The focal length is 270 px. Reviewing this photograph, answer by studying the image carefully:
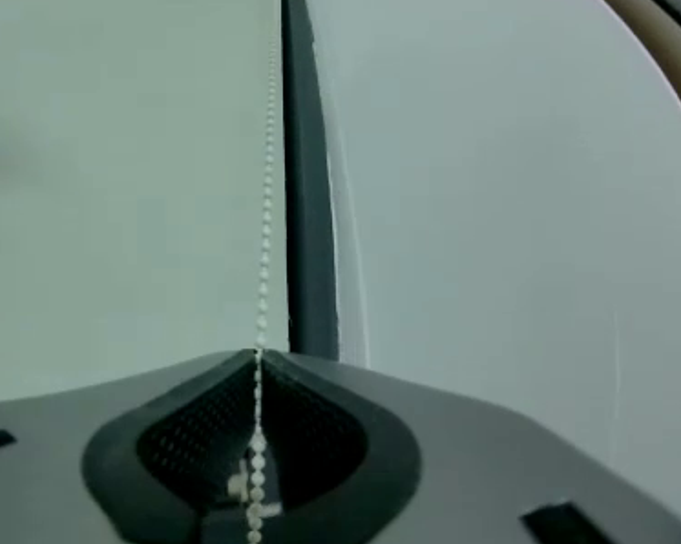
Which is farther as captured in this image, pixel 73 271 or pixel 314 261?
pixel 314 261

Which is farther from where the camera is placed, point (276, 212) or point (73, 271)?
point (276, 212)

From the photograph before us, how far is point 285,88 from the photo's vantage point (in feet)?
0.903

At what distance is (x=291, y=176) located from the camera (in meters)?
0.257

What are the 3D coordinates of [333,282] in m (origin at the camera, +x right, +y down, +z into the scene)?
(-0.006, 0.009, 0.244)

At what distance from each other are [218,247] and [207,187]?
56 millimetres

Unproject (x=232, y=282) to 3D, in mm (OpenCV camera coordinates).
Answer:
(-85, 10, 210)

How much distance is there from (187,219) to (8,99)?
0.213 meters

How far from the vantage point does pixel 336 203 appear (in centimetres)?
25.6

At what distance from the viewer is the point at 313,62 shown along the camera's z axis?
0.291 metres

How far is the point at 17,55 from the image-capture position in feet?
0.299

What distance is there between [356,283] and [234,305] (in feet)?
0.328

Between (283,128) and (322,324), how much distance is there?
0.671 ft

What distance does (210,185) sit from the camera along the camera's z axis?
212mm

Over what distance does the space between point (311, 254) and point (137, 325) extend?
5.88 inches

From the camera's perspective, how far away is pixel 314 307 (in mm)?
233

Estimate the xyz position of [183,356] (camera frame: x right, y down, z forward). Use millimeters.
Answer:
(-106, 65, 173)

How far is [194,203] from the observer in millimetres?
201

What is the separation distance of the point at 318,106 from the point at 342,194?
0.387 feet

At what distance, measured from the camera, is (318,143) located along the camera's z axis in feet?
0.874
